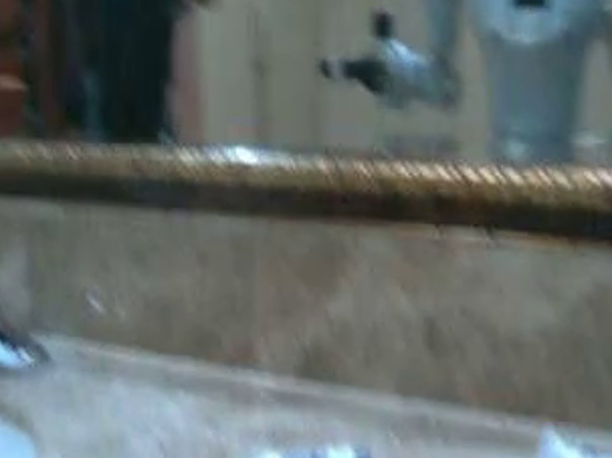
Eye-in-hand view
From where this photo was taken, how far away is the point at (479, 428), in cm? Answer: around 57.2 cm
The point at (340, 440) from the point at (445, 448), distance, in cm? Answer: around 9.3 cm
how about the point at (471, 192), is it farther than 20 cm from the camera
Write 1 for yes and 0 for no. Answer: 1
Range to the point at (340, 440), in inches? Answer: around 22.6 in
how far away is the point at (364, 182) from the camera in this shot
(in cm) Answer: around 62.3 cm
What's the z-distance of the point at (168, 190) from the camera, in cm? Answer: around 71.8 cm
